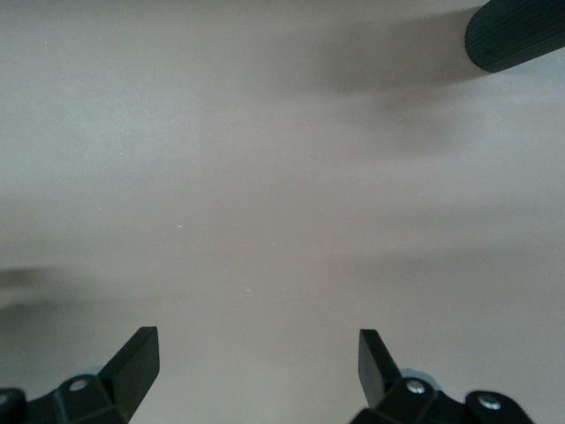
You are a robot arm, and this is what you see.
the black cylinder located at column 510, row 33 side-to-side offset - right: 27 centimetres
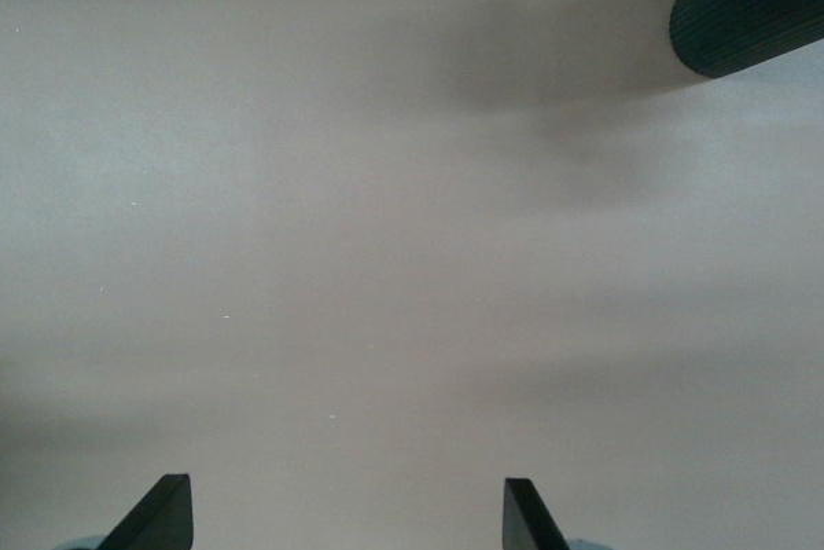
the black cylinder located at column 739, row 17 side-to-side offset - right: 28 centimetres
